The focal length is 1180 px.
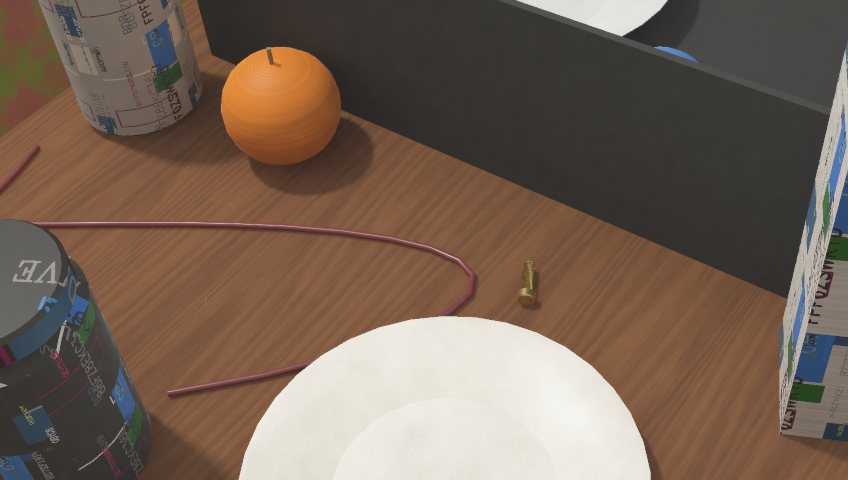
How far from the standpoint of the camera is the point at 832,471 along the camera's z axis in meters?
0.510

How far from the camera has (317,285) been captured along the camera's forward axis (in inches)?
23.84

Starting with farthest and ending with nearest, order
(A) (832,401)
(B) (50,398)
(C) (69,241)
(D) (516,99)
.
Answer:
(C) (69,241) > (D) (516,99) > (A) (832,401) > (B) (50,398)

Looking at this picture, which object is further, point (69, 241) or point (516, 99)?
point (69, 241)

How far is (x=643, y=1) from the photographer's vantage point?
71.1cm

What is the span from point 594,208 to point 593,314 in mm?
66

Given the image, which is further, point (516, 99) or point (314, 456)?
point (516, 99)

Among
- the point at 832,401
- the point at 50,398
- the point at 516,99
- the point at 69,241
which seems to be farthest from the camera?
the point at 69,241

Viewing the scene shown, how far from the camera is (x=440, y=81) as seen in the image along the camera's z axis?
62.4cm

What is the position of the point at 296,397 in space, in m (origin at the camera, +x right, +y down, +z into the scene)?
(-0.059, 0.072, 0.541)

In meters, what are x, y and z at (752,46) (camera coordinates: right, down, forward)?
(0.196, -0.115, 0.700)

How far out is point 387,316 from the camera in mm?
588

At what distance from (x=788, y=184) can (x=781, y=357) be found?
0.266 ft

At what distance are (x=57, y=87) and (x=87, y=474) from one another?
29.27 inches

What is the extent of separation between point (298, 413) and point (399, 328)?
0.064 metres

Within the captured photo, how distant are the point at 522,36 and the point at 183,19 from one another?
0.715ft

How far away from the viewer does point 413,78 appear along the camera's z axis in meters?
0.636

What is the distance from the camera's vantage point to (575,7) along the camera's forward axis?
0.733 metres

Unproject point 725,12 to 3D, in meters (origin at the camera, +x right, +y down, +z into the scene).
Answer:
(0.186, -0.140, 0.724)

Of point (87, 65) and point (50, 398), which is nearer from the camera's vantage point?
point (50, 398)

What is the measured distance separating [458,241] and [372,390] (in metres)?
0.108

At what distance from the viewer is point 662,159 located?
0.563 meters

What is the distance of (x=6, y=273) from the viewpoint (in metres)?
0.455
